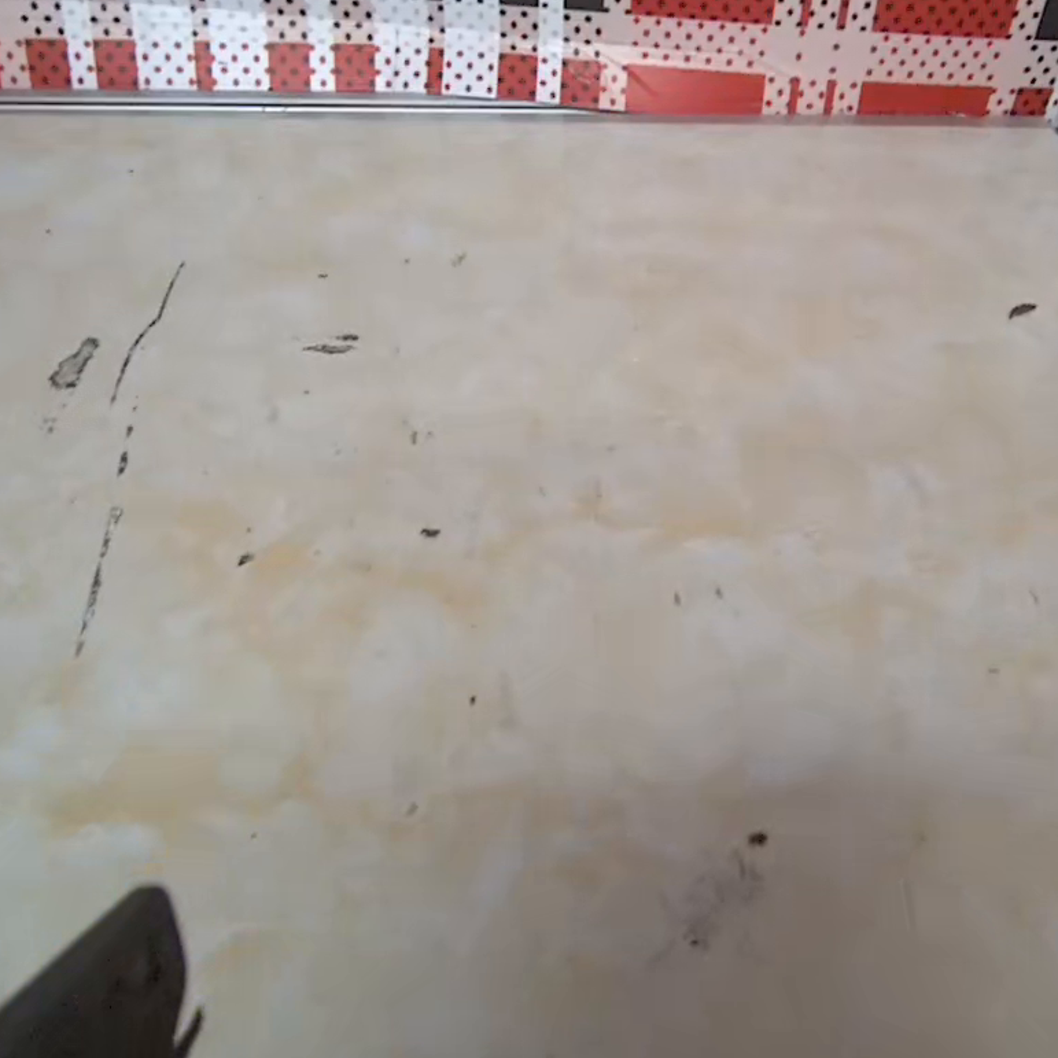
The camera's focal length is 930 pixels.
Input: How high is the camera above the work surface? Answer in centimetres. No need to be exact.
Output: 19
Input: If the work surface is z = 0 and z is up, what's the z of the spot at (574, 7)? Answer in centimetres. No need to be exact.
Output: 2
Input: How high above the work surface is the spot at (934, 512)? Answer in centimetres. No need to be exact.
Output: 0
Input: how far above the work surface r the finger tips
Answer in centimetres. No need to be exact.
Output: 9
